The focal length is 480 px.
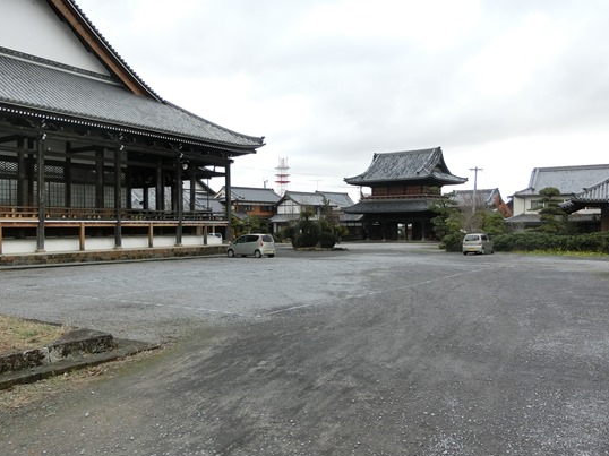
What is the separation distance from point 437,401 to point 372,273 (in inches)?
476

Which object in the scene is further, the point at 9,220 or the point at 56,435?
the point at 9,220

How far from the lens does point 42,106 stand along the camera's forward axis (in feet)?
58.9

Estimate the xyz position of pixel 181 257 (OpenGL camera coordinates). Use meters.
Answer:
(-6.11, -1.47, -24.13)

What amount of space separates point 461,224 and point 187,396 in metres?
36.3

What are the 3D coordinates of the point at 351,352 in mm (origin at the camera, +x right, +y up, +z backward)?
(550, -1455, -5582)

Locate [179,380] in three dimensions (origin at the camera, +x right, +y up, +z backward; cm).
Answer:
(-121, -148, -468)

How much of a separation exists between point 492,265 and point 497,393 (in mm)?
17428

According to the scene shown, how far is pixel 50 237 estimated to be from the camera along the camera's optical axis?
2107 cm

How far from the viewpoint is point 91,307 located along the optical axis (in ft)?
29.4

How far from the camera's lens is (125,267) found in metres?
17.9

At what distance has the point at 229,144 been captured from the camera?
2524 cm

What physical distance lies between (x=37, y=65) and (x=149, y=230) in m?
9.23

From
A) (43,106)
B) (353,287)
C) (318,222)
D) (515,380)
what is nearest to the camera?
(515,380)

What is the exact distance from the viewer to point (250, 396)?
4.16 meters

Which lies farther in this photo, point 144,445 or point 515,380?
point 515,380

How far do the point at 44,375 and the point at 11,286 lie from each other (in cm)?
854

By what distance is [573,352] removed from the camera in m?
5.49

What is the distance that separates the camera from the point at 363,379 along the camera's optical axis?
179 inches

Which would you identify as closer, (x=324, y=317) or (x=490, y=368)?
(x=490, y=368)

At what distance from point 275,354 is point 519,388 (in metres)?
2.60

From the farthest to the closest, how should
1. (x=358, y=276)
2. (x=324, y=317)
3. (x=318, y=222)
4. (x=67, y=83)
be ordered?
(x=318, y=222)
(x=67, y=83)
(x=358, y=276)
(x=324, y=317)

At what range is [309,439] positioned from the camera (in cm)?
329
